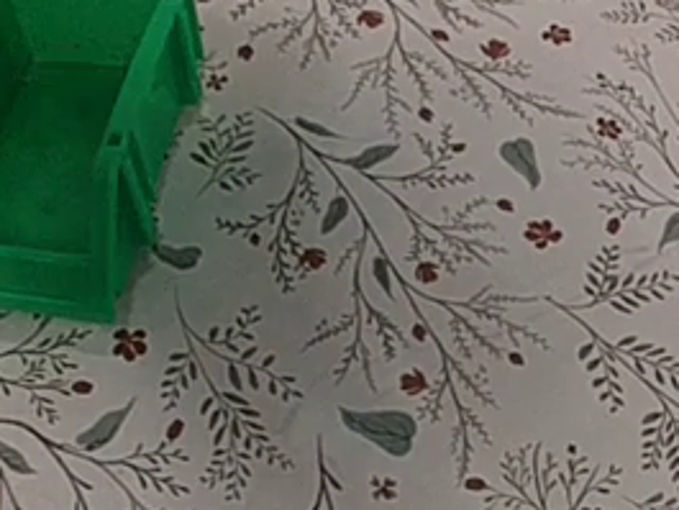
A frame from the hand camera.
- Looking at this photo, what's the depth of the spot at pixel (321, 183)? Roughly is fine. Say it as you would aloud.
- forty-three centimetres
- What's the additional depth of the spot at pixel (649, 70) compared with the spot at pixel (403, 460)? Roughly is fine. Say it as you would aloud.
- twelve centimetres
- Depth of the spot at pixel (639, 219) from the viewer? Roughly is fine. Say it as you would aloud.
- forty-two centimetres
- Give an estimate of the distance between the spot at pixel (403, 460) and the spot at pixel (649, 503). Roughly is fine. Say it as you would aloud.
- eleven centimetres
- Can you tell how far the spot at pixel (608, 298) is from the camera? Roughly is fine. Say it as you would aloud.
- thirty-nine centimetres
